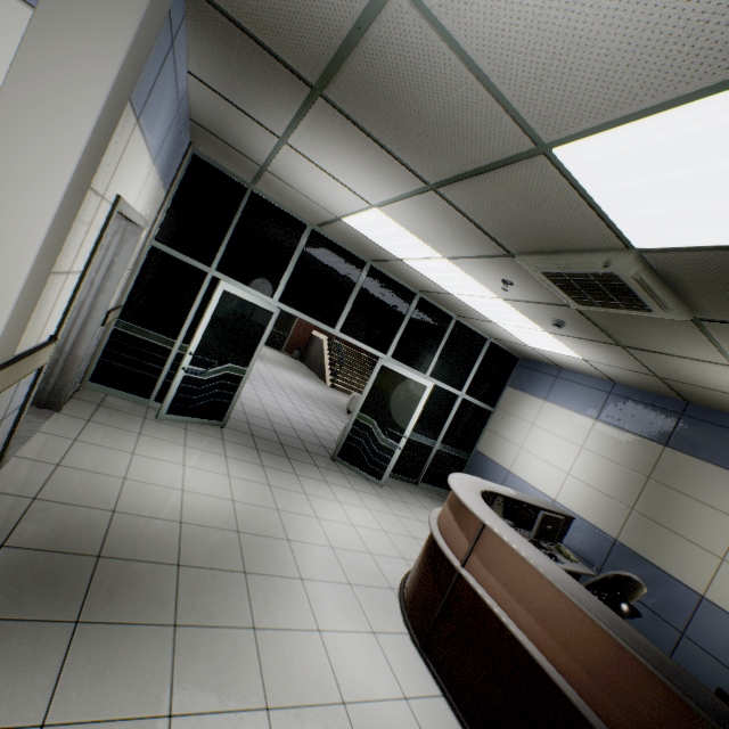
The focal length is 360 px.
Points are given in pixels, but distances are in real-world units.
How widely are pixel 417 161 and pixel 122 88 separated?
1690 millimetres

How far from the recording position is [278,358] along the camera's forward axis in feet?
52.6

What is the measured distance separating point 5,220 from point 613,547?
697cm

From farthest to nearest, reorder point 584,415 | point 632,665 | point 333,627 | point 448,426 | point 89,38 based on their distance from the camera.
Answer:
point 448,426 → point 584,415 → point 333,627 → point 632,665 → point 89,38

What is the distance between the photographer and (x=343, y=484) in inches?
218

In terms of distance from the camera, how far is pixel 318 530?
3951 millimetres

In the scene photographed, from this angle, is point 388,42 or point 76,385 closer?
point 388,42

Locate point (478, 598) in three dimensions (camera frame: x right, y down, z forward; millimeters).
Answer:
(840, 1718, 2676)

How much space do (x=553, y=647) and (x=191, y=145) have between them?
5.77 metres

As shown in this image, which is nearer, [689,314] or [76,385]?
[689,314]

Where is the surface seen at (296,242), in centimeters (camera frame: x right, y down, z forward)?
(-98, -178, 529)

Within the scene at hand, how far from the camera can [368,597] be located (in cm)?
326

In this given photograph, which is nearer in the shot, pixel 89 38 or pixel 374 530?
pixel 89 38

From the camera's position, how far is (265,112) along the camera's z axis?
111 inches

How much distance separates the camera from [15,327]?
5.63ft

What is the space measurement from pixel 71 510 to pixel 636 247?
4.23m

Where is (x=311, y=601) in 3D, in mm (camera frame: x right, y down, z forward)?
(-419, 1877, 2881)

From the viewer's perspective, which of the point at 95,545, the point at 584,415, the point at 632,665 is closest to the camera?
the point at 632,665

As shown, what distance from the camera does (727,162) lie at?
1.47 m

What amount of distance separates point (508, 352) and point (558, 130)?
623 centimetres

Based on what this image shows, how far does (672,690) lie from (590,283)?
2.50m

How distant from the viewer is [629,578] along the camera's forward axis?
3.25m

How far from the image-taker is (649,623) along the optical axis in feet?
15.0
